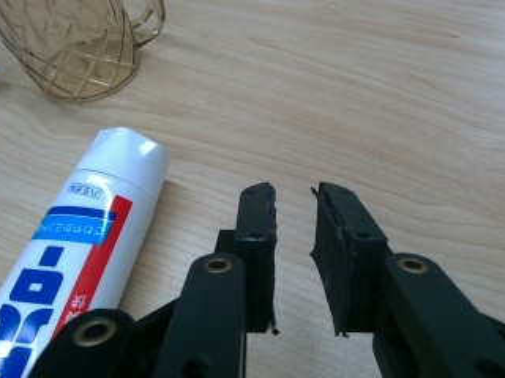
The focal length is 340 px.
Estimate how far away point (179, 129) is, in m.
0.207
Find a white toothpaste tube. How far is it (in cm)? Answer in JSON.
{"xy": [67, 279], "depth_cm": 12.5}
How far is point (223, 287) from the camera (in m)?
0.063
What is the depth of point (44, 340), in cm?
11.7
